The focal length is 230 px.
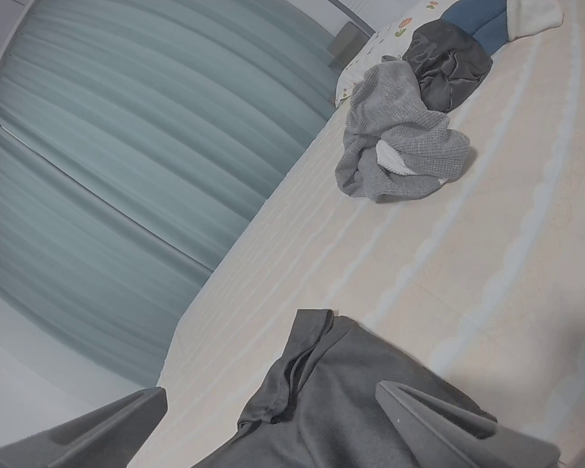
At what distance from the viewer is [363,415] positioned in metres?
0.122

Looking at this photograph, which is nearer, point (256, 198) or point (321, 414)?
point (321, 414)

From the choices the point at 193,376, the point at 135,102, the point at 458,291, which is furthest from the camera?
the point at 135,102

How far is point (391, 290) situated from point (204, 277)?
146.2cm

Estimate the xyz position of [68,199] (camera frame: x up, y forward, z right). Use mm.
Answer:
(308, 1141, -1500)

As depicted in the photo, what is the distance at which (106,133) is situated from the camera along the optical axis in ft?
3.625

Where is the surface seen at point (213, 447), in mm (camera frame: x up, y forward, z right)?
(-288, 216, -103)

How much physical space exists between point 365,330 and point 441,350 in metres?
0.071

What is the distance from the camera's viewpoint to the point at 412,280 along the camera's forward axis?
183 millimetres

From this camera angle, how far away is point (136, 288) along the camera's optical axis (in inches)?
55.26

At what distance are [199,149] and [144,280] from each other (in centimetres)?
97.1

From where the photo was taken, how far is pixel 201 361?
46.9 centimetres

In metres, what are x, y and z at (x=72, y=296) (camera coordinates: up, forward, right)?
(-0.437, 1.314, -1.787)

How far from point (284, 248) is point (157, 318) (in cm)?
155.3

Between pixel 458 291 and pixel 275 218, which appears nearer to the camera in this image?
pixel 458 291

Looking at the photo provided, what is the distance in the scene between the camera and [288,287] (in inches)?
14.19

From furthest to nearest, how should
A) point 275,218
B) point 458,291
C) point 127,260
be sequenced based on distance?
point 127,260 > point 275,218 > point 458,291

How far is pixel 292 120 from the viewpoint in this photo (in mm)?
1310

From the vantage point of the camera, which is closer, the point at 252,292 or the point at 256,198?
the point at 252,292

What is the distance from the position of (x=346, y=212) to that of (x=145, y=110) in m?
1.396

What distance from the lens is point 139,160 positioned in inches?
47.18

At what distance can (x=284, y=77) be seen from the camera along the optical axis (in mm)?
1279

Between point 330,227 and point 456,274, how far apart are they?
231mm
